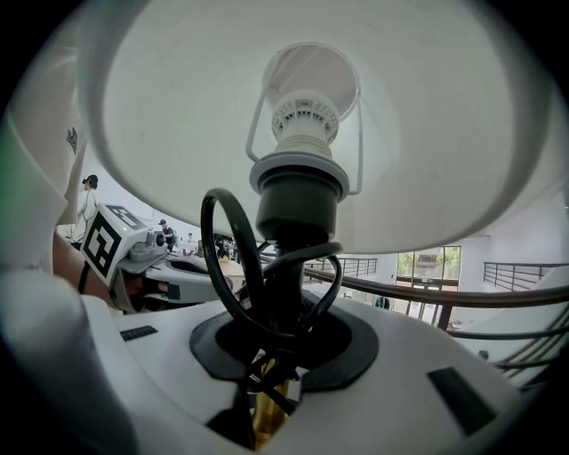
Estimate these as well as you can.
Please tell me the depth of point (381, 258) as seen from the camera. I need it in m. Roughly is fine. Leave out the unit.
6.9
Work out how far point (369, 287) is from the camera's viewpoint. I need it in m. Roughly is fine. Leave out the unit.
0.8
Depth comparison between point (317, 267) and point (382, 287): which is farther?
point (317, 267)
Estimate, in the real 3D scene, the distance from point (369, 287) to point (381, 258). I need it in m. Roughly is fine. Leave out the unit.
8.1
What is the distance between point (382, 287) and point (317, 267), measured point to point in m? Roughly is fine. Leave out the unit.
4.2
